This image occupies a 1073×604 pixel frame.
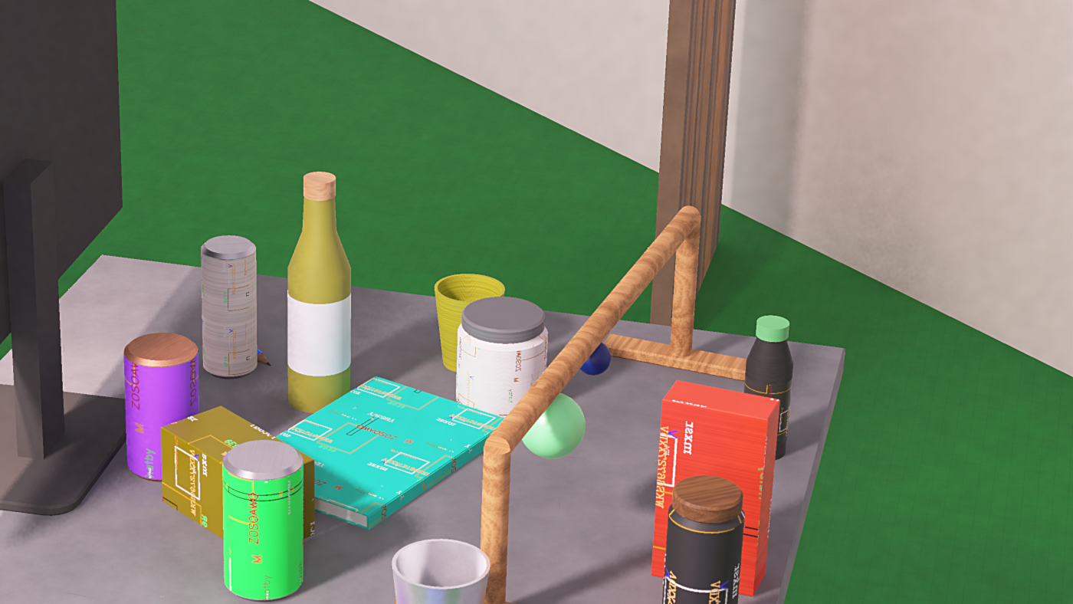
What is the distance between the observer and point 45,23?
89.98 inches

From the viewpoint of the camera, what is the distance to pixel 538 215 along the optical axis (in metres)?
5.151

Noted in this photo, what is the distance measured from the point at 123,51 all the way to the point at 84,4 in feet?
11.926

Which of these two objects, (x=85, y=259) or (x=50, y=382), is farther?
(x=85, y=259)

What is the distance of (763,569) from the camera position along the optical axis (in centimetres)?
219.7

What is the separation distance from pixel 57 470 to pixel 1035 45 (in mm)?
2578

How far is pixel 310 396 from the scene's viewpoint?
2448 mm

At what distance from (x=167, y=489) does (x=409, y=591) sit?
0.375 metres

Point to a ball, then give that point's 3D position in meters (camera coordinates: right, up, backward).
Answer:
(557, 429), at (0.018, -0.108, -2.162)

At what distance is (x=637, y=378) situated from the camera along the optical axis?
100.39 inches

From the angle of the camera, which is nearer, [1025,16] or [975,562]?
[975,562]

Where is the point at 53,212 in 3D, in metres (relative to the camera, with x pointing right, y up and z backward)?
(-0.430, 0.080, -2.282)

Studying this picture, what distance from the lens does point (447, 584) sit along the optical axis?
2.050 m

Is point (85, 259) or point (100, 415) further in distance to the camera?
point (85, 259)

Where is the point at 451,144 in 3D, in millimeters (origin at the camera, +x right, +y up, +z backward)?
(-182, 338, -5495)

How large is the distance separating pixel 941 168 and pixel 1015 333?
1.095ft

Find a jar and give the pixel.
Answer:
(703, 542)

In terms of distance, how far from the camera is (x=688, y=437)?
7.005 feet

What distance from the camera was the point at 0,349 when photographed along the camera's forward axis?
4.500 m
